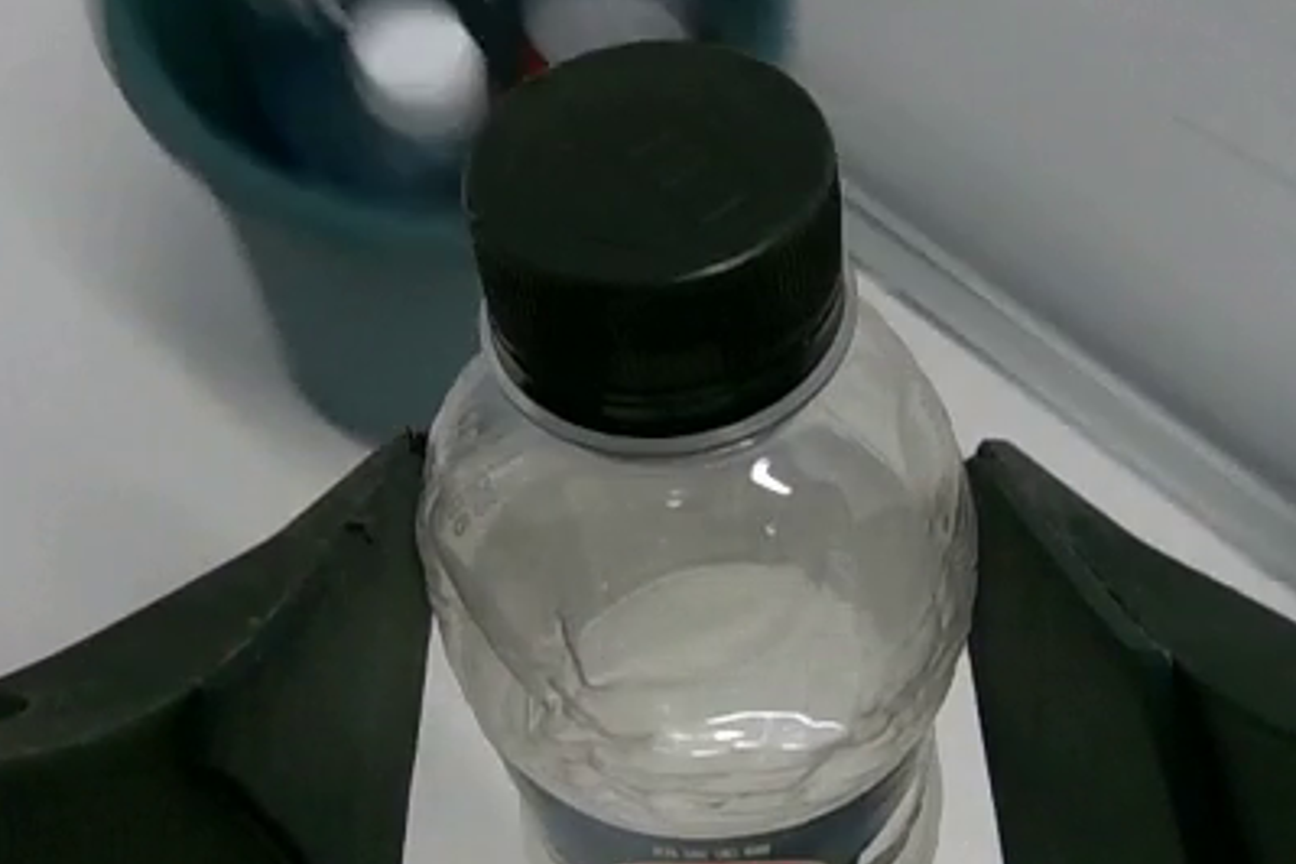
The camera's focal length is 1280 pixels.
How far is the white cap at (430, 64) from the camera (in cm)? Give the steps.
Real size ≈ 4.3 cm
Opposite edges: (352, 64), (485, 64)
Apparent size = 485 - 352 = 133 px
Distance = focal length × real size / apparent size = 1280 × 4.3 / 133 = 41.4 cm
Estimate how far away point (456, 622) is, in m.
0.129
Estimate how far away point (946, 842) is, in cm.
54.1
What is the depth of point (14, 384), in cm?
57.4
